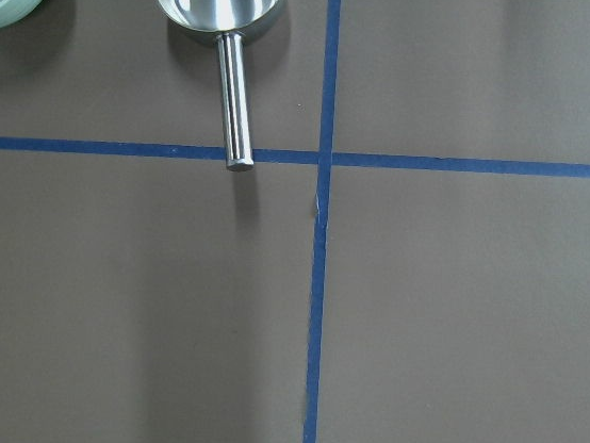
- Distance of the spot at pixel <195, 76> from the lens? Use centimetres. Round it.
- 39 cm from the camera.
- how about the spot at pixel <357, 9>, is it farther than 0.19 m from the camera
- Yes.
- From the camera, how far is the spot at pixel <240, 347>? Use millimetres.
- The spot at pixel <240, 347> sits about 380 mm away.
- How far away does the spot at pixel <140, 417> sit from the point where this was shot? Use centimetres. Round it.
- It's about 38 cm away.
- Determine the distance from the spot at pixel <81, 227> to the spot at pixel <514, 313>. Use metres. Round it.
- Looks like 0.34 m.
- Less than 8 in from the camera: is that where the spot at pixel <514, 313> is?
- No.
